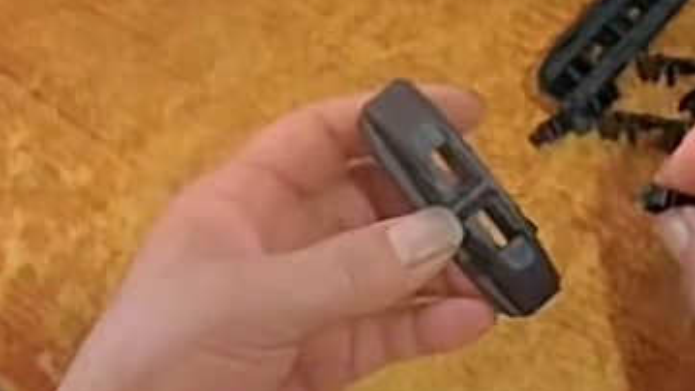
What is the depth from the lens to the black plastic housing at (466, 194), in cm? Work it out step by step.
Edge pixels: (374, 94), (544, 308)
True size across the line of sight: about 7.4 cm
Size in pixels = sqrt((544 - 374)^2 + (308 - 94)^2) = 273 px
Focal length: about 1200 px
Depth = focal length * true size / size in pixels = 1200 * 7.4 / 273 = 32.5 cm
